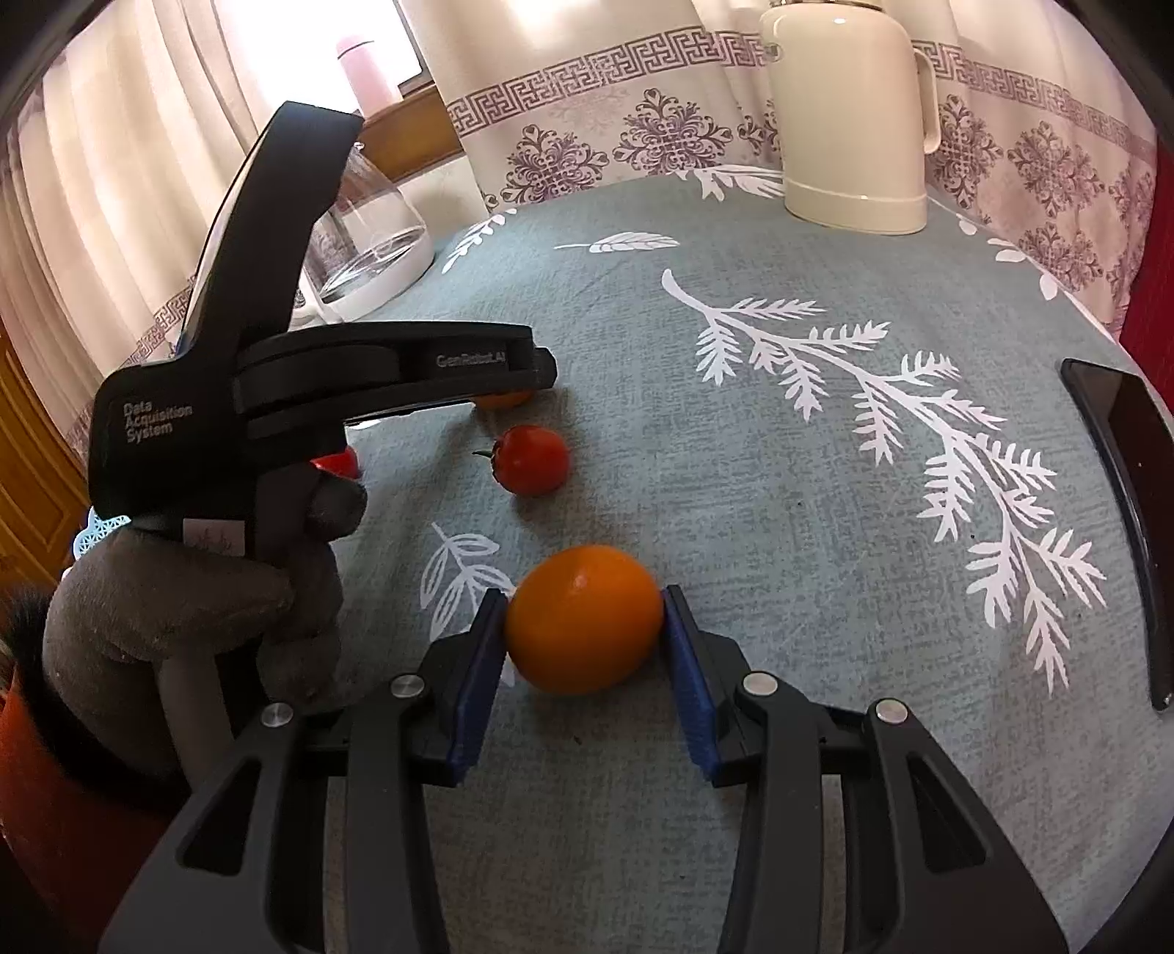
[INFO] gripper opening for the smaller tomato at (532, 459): 3 centimeters
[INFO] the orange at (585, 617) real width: 4 centimeters
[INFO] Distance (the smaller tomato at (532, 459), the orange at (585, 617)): 7 centimeters
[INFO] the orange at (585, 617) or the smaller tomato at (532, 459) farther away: the smaller tomato
